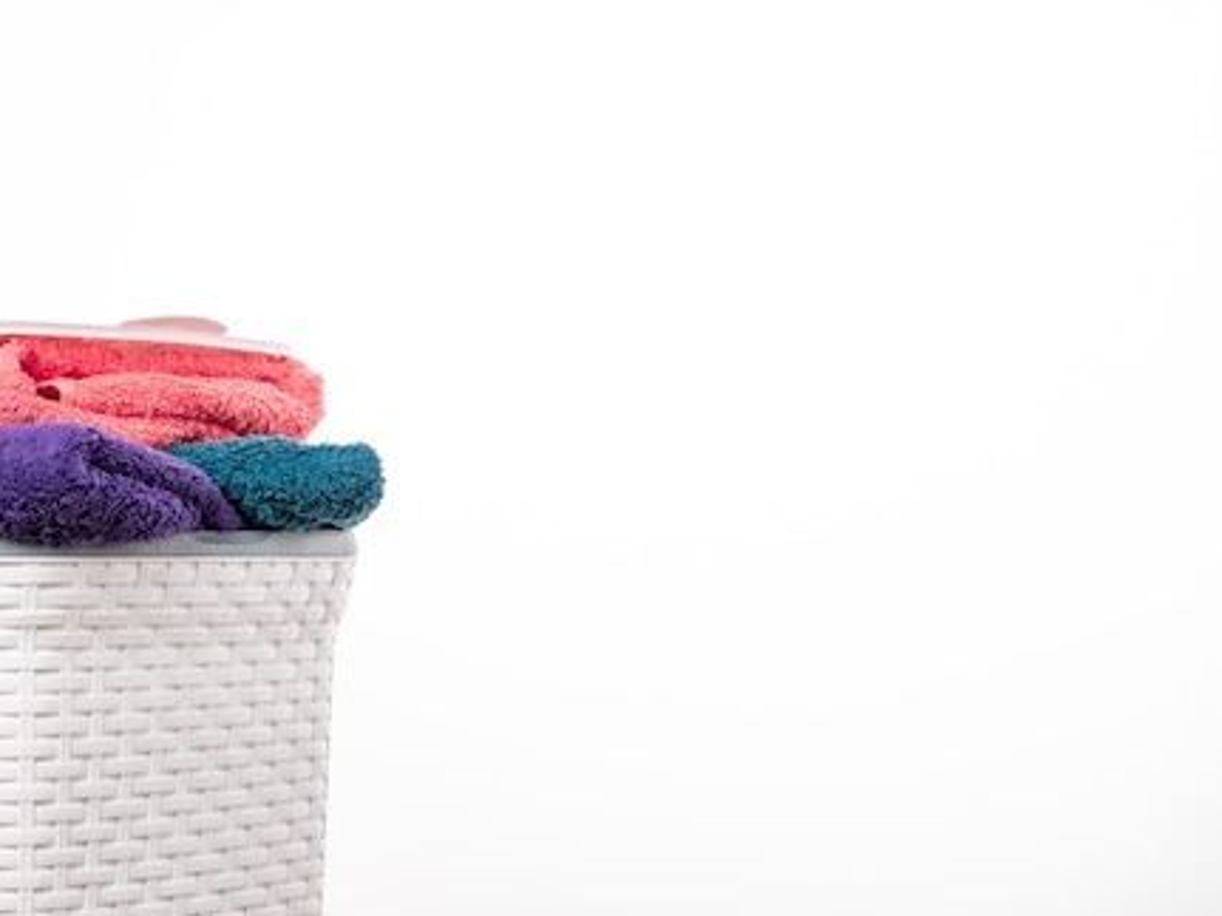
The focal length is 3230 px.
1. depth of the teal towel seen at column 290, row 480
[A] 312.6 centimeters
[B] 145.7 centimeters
B
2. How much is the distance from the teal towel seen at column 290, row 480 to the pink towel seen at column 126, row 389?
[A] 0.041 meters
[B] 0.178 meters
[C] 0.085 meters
C
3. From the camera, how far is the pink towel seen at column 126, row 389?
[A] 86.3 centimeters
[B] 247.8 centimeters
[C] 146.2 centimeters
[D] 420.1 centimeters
C
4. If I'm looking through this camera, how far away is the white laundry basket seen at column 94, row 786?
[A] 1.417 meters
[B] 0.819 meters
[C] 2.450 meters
A
